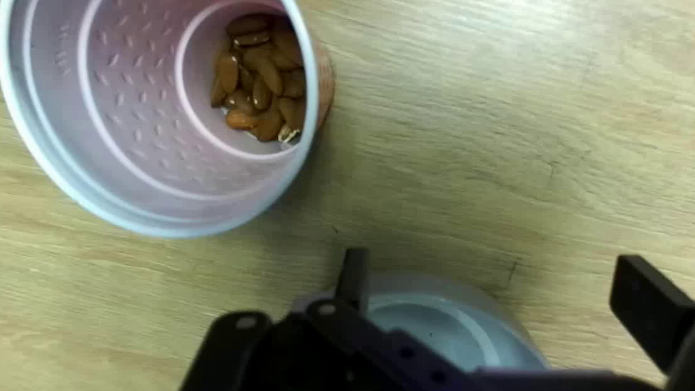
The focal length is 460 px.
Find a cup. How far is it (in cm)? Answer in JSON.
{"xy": [130, 125], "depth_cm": 17.6}
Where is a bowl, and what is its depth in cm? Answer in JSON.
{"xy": [442, 331], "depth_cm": 26.3}
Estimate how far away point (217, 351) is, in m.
0.098
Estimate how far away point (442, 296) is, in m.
0.237
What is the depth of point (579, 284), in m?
0.268
